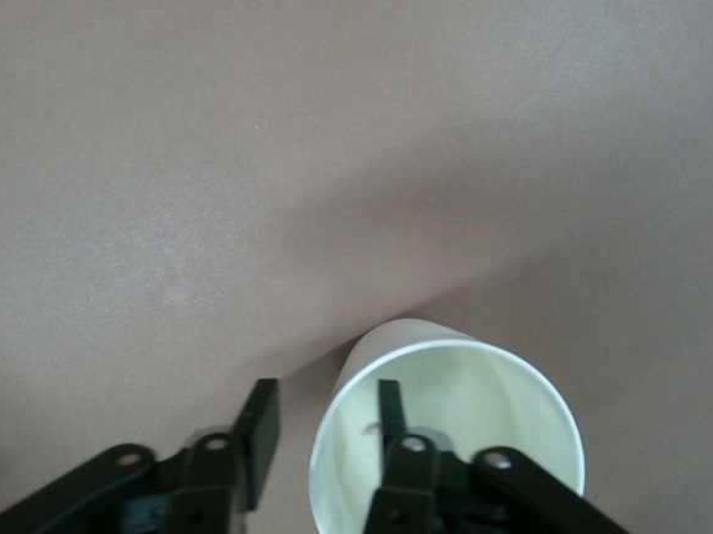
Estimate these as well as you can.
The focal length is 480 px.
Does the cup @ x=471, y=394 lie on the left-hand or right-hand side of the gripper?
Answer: Hmm, right.
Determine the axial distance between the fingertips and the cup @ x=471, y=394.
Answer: 3.8 centimeters from the fingertips.
